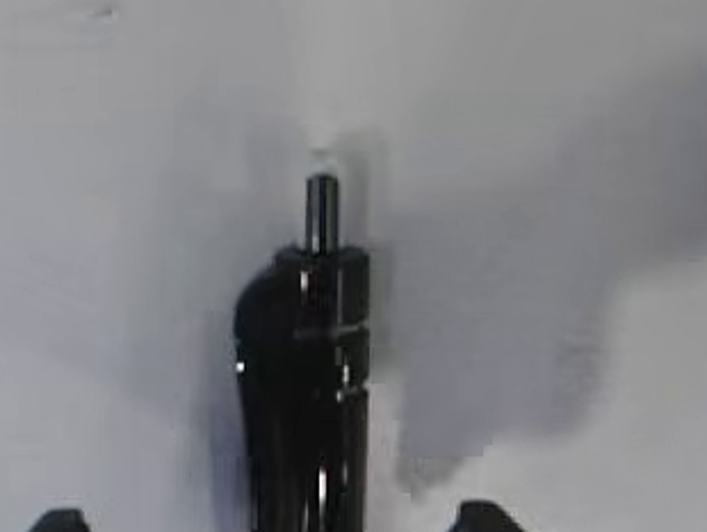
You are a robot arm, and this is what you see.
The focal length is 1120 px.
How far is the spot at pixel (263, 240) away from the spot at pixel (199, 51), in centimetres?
2.3 centimetres
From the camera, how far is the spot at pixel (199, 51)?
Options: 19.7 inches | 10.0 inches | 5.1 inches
5.1 inches
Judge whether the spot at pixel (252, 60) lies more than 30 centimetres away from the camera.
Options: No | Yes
No
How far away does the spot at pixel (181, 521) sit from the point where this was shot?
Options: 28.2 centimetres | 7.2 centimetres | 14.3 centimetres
14.3 centimetres
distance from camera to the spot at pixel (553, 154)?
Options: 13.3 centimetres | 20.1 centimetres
13.3 centimetres
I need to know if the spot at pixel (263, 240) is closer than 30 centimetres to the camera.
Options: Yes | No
Yes
